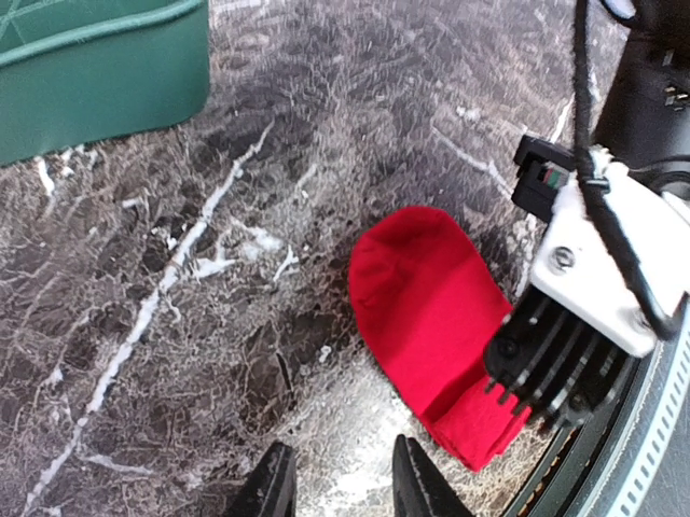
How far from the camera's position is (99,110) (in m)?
0.142

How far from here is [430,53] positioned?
237 mm

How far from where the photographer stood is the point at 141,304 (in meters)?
0.155

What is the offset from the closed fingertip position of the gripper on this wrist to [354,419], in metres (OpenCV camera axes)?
(0.006, 0.021, 0.069)

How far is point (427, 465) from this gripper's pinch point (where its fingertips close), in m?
0.027

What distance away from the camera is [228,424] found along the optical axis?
5.82 inches

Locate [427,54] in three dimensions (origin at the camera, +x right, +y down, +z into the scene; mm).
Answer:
(67, -150, 236)

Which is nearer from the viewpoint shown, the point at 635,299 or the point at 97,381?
the point at 635,299

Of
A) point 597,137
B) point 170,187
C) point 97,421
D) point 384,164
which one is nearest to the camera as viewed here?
point 597,137

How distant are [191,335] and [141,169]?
0.298 ft

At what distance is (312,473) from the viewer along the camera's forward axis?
14.8 cm

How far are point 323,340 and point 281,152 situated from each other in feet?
0.327

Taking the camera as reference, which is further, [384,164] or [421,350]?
[384,164]

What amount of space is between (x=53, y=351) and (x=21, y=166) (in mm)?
112

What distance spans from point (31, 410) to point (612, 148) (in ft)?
0.899

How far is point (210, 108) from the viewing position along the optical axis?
19.0 centimetres

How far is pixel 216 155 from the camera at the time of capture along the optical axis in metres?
0.182

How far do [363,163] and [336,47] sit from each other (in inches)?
3.68

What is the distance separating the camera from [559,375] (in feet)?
0.225

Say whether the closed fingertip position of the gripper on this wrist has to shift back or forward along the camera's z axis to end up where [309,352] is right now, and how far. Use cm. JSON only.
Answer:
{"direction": "forward", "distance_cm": 7.4}

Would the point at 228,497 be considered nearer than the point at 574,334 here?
No

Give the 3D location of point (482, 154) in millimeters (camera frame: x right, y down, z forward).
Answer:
(93, -67, 217)

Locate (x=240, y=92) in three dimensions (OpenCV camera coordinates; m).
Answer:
(-0.055, -0.098, 0.196)

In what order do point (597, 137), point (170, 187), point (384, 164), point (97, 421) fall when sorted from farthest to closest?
point (384, 164) → point (170, 187) → point (97, 421) → point (597, 137)

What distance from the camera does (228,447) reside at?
14.5 centimetres

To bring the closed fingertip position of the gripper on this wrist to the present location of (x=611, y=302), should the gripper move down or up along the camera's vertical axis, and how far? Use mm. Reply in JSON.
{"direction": "up", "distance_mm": 42}

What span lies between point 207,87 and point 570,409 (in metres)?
0.207
